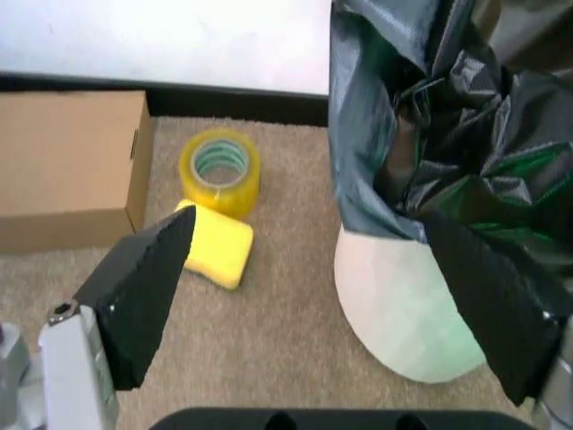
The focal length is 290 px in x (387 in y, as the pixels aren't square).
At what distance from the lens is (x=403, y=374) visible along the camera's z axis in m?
0.344

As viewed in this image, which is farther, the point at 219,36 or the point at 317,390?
the point at 219,36

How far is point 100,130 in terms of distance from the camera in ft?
1.395

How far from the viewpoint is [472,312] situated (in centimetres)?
9.8

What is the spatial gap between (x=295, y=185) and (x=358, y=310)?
0.207 m

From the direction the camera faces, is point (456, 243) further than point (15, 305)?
No

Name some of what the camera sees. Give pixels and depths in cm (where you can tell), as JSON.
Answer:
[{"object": "bin wall", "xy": [403, 305], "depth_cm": 27.8}, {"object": "bag", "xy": [466, 133]}]

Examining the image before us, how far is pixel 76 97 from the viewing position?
17.74 inches

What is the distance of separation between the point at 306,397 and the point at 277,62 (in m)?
0.397

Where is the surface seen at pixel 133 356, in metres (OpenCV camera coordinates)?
(-0.042, 0.029, 0.080)

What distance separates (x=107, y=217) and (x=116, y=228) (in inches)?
0.74

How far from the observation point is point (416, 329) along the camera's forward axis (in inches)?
11.19

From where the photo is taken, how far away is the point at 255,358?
353 mm

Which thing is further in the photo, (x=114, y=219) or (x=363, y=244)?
(x=114, y=219)

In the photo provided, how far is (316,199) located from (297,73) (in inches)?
6.90

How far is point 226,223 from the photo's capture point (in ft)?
1.336

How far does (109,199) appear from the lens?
37.1 cm

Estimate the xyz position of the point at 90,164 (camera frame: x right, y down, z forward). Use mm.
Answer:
(-267, -55, 393)
